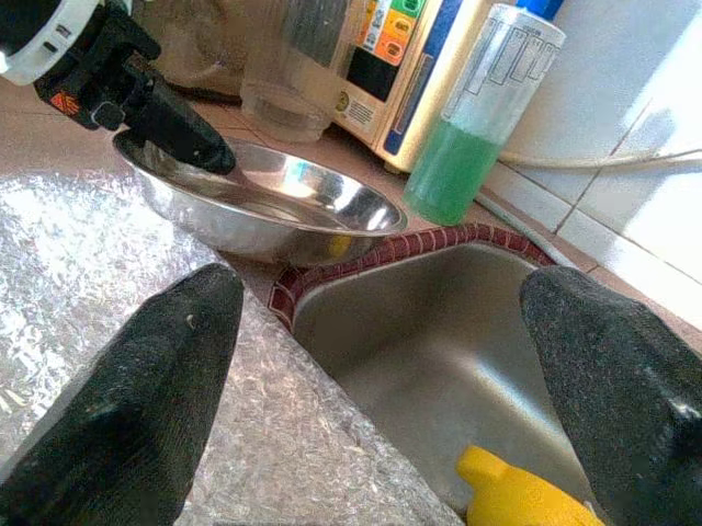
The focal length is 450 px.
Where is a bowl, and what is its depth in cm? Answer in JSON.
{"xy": [286, 208], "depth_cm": 30.3}
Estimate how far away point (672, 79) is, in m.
0.414
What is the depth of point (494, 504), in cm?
30.4
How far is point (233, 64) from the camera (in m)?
0.403
